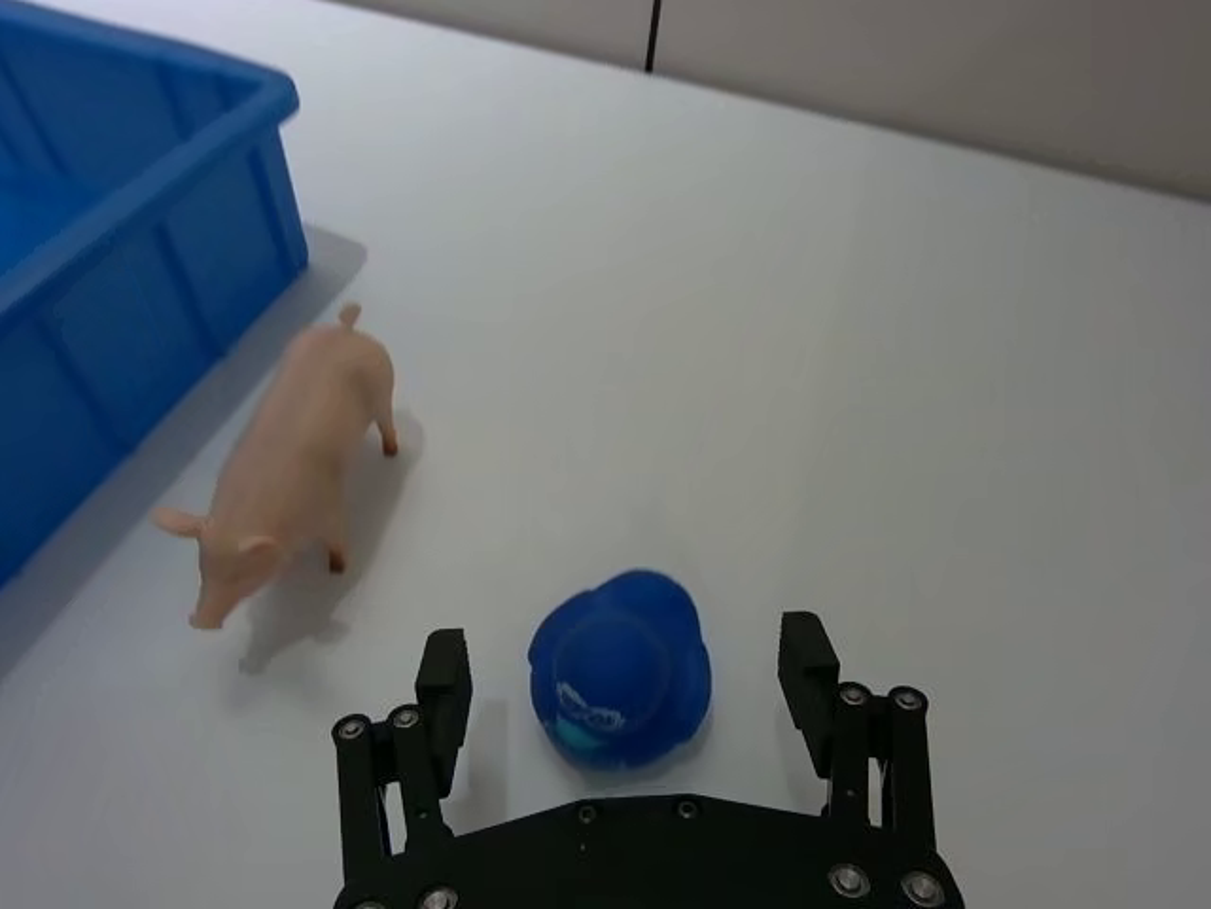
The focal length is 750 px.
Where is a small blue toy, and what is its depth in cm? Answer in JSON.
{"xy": [619, 677], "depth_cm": 16.7}
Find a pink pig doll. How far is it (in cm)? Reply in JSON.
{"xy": [288, 472], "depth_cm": 18.4}
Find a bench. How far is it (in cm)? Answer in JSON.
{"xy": [911, 339], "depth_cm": 30.2}
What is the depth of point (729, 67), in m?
0.416
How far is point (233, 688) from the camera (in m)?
0.193
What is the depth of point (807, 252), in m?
0.333
